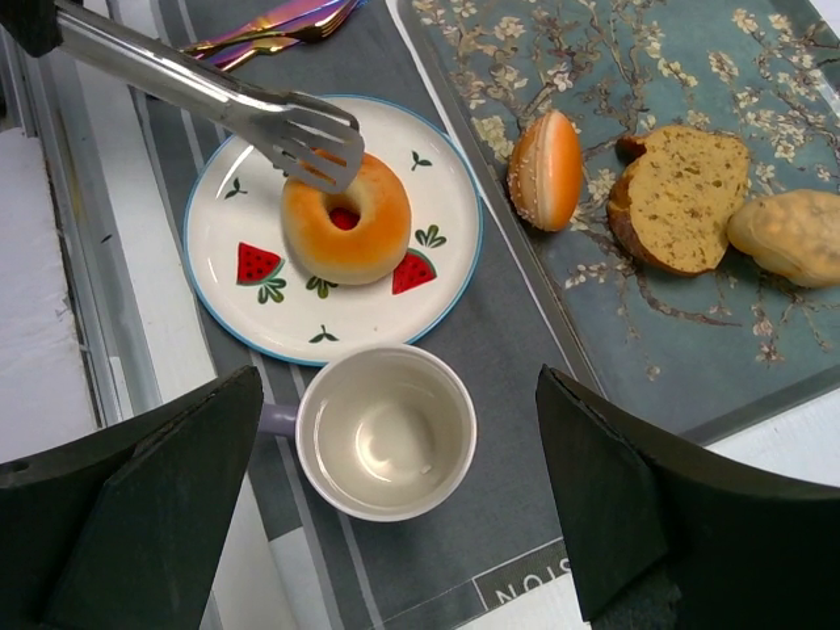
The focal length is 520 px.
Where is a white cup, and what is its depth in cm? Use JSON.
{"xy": [383, 420], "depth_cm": 32.0}
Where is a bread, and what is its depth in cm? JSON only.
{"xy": [672, 204], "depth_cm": 34.9}
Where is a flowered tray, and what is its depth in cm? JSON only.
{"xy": [706, 355], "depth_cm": 34.5}
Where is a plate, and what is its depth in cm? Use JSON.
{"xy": [293, 315], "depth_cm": 34.6}
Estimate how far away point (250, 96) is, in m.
0.296
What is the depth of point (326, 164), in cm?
31.4
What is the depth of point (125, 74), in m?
0.294
